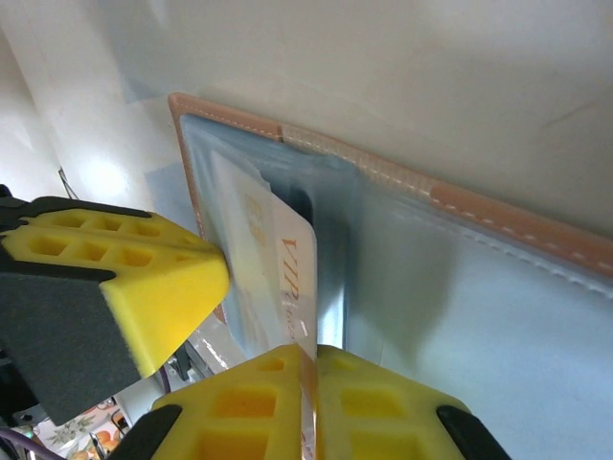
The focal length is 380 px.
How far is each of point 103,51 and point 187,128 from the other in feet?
0.346

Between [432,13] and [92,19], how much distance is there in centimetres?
18.5

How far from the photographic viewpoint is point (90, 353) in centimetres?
10.8

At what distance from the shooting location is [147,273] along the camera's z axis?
108 millimetres

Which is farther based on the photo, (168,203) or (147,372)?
(168,203)

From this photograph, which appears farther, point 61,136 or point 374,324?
point 61,136

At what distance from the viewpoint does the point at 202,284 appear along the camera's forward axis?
123mm

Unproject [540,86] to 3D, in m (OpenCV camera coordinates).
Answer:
(0.030, -0.018, 0.048)

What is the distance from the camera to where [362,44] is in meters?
0.066

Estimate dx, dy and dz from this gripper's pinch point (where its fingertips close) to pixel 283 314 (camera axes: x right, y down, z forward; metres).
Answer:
(-0.007, -0.012, 0.002)

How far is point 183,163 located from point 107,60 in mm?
84

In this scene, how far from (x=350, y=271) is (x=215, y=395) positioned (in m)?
0.039

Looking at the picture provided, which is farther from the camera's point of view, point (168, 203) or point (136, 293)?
point (168, 203)

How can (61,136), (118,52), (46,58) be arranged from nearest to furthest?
(118,52) < (46,58) < (61,136)

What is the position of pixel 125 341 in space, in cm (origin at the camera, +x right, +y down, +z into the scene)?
(-5.2, 3.2, 10.9)

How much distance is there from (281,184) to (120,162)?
20.7 centimetres

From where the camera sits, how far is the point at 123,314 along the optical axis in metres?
0.104

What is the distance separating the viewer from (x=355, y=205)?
0.079 metres

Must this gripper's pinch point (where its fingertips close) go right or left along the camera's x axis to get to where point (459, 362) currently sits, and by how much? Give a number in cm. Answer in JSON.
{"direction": "right", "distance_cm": 3.0}

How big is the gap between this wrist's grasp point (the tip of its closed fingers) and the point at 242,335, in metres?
0.055

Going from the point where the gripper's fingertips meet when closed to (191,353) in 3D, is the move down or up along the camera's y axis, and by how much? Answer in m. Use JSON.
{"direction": "down", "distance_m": 0.074}

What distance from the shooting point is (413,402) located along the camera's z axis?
6.4 centimetres

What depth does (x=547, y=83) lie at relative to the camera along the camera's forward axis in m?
0.047

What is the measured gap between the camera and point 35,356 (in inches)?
4.15

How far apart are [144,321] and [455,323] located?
84 mm

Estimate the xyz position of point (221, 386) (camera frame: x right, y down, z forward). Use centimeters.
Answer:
(-1.5, 2.9, 7.0)

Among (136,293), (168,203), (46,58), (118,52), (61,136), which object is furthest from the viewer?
(61,136)
